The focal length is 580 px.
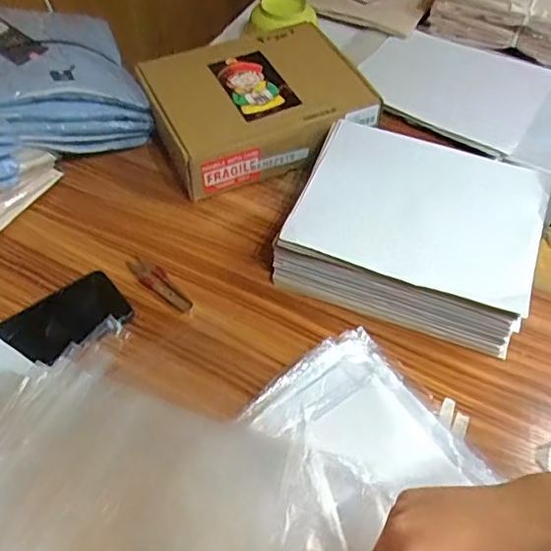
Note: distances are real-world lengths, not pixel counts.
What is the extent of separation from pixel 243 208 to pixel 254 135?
88 mm

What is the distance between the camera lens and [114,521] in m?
0.471

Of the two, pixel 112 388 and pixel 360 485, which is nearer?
pixel 360 485

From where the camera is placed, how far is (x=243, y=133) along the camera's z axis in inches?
27.42

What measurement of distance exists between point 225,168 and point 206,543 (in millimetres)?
415

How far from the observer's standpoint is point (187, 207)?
0.715 metres

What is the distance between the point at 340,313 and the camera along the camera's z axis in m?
0.628

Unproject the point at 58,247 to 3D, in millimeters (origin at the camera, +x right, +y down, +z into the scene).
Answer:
(-254, -33, 679)

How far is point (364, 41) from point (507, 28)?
8.50 inches

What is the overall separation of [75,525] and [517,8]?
2.826 feet

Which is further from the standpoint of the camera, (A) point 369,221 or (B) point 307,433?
(A) point 369,221

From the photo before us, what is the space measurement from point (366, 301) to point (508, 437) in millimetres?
189

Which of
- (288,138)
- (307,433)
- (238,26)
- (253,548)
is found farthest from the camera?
(238,26)

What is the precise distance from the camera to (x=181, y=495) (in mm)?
482

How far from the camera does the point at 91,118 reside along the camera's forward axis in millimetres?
708

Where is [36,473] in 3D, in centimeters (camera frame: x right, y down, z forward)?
(-20.0, 16.6, 48.6)

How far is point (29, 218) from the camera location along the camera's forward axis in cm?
69.9

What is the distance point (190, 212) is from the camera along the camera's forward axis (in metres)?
0.711

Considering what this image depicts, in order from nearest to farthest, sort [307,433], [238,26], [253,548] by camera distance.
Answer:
[253,548]
[307,433]
[238,26]

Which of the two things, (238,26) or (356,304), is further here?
(238,26)

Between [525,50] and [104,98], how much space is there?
63.3cm

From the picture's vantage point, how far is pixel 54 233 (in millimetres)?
689

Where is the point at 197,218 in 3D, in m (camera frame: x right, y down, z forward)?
(-0.095, -0.069, 0.705)
